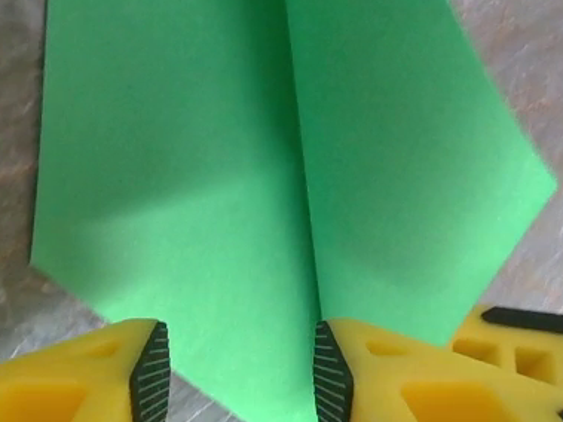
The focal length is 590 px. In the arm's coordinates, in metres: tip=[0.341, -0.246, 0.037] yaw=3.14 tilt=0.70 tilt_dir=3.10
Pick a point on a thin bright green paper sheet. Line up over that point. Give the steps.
Thin bright green paper sheet: pixel (186, 152)
Where the gripper would land: (162, 272)
Error right in the picture ~ 0.007 m
Error up in the picture ~ 0.023 m
Picture right, in the arm's axes = (cos(yaw), sin(yaw)) = (cos(3.14), sin(3.14)) = (-1.000, 0.002)
Picture up, in the arm's axes = (-sin(yaw), cos(yaw)) = (-0.002, -1.000)
Move = error right * picture right + error up * picture up = 0.007 * (-1.000, 0.002) + 0.023 * (-0.002, -1.000) = (-0.007, -0.023) m
Target = tip + move = (0.341, -0.246) + (-0.007, -0.023) = (0.334, -0.269) m
Length of the move = sqrt((-0.007)**2 + (-0.023)**2) = 0.024 m
Lined up before moving (within 0.02 m)? 0.024 >= 0.02, so no
